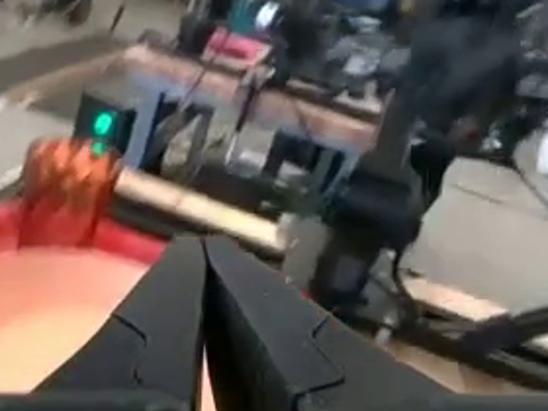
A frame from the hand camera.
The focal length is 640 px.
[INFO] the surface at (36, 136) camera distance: 314.2 cm
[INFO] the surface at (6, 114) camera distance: 328.9 cm
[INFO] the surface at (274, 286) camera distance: 8.6 cm
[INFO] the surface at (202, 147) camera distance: 309.7 cm
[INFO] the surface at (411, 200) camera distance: 67.7 cm
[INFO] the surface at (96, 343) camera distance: 6.7 cm
